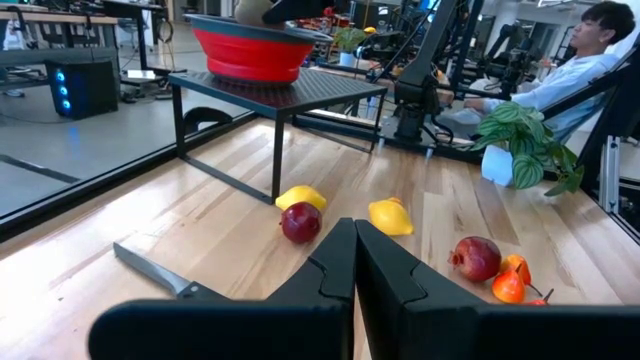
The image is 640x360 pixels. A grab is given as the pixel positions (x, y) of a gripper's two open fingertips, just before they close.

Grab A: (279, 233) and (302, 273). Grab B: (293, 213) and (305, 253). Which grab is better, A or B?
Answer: B

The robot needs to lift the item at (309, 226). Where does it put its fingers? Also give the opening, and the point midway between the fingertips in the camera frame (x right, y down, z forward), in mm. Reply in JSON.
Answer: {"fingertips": [[271, 228], [329, 235]], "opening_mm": 69, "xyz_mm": [-26, 58, 388]}

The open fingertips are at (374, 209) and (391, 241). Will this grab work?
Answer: Yes

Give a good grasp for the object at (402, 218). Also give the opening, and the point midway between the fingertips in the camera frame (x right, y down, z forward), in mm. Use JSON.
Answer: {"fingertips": [[358, 216], [420, 233]], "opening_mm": 83, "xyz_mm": [88, 55, 430]}

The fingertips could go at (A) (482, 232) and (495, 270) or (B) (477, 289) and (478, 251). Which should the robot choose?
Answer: B

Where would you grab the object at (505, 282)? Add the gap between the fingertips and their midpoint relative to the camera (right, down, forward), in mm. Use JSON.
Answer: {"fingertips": [[453, 271], [532, 281]], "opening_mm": 90, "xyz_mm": [189, 104, 356]}

